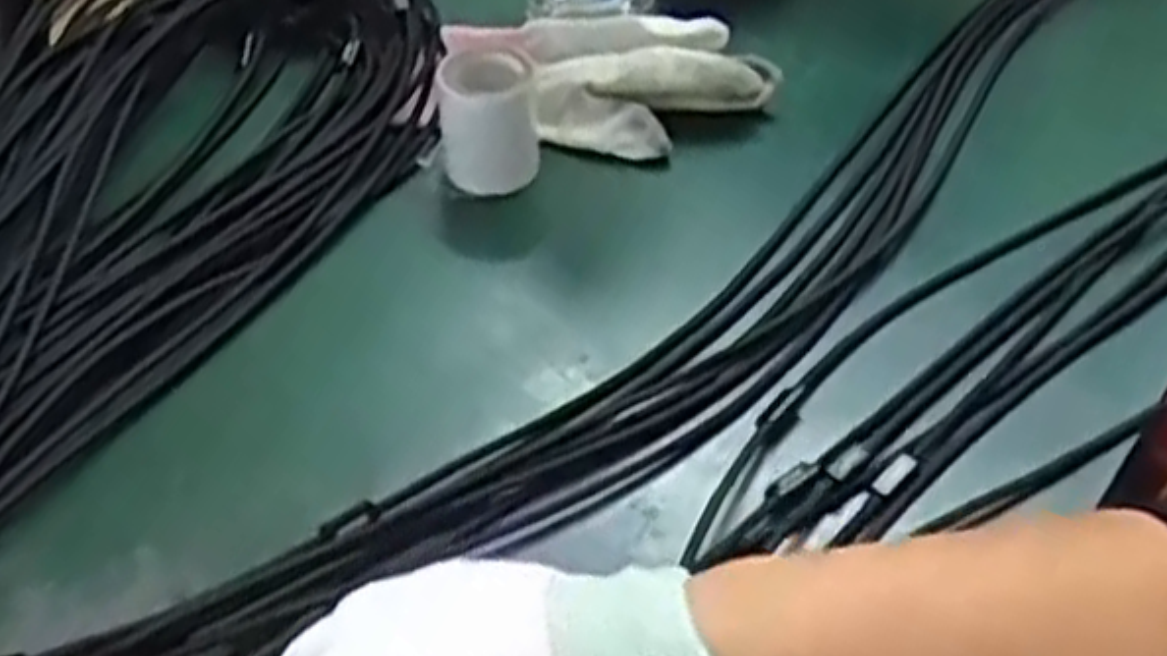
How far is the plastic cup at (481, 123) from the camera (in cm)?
57.3
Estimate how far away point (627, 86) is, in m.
0.602
